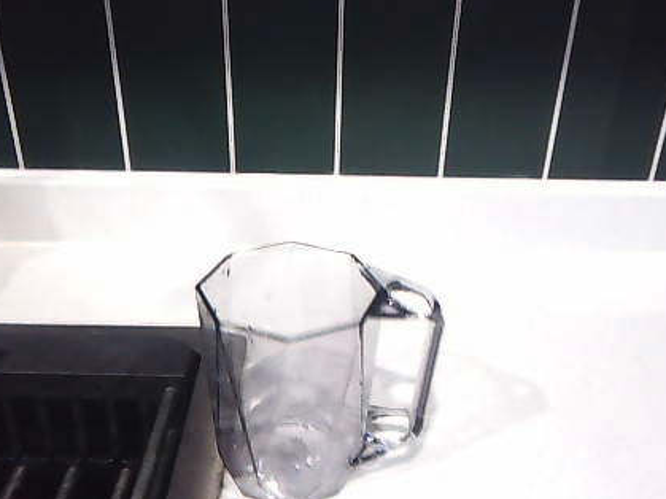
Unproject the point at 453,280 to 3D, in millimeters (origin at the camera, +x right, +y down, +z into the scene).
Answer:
(87, 22, 520)

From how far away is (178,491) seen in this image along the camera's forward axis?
1.101ft

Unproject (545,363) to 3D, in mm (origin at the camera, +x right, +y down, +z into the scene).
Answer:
(128, 68, 437)

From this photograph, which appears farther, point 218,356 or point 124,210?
point 124,210

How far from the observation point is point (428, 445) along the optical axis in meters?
0.37

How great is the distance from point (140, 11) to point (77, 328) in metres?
0.21

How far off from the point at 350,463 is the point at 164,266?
0.808 feet

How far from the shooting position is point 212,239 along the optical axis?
0.55 m

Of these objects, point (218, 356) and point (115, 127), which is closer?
point (218, 356)

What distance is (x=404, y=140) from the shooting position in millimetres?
527

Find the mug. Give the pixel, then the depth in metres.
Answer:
(304,375), 0.292 metres

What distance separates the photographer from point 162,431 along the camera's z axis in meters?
0.38

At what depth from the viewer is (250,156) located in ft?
1.74

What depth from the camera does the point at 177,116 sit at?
1.689 ft

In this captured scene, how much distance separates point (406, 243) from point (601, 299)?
0.14 meters

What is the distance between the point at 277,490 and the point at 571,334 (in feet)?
0.76

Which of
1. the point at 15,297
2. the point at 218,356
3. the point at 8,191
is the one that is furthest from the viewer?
the point at 8,191

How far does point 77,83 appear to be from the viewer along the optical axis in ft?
1.65
